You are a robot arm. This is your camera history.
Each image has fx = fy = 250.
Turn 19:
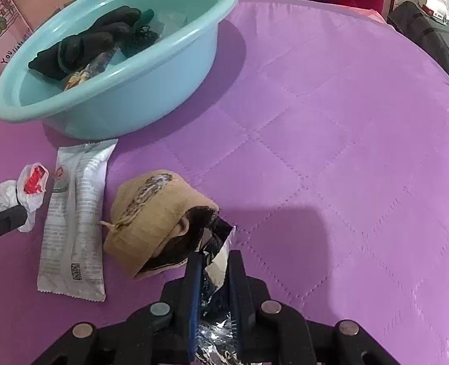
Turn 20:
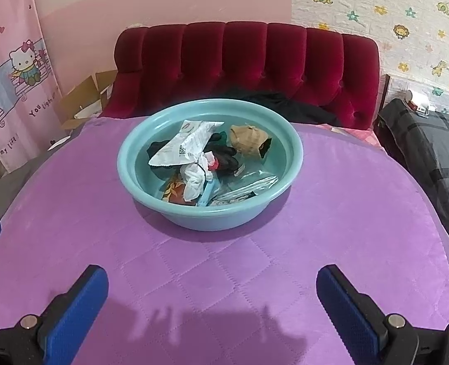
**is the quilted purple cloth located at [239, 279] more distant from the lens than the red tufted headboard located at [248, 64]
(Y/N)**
N

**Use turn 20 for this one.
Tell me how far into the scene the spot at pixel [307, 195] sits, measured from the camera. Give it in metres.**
About 0.379m from the camera.

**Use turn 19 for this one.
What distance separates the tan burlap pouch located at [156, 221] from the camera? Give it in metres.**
I'd say 0.131m.

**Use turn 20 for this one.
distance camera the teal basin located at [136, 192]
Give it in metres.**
Approximately 0.280m.

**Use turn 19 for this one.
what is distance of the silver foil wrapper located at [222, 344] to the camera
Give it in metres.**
Roughly 0.095m.

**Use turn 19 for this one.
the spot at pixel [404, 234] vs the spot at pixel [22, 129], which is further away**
The spot at pixel [22, 129], I'd say.

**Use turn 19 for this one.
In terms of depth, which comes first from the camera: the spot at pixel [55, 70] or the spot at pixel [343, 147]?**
The spot at pixel [343, 147] is nearer.

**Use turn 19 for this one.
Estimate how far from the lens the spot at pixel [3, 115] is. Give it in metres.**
The spot at pixel [3, 115] sits about 0.130m away.

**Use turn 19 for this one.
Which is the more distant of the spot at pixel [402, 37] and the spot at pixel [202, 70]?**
The spot at pixel [402, 37].

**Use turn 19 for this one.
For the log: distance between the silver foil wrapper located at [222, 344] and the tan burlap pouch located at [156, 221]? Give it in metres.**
About 0.072m, straight-line.

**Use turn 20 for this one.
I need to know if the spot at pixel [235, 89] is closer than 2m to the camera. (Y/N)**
Y

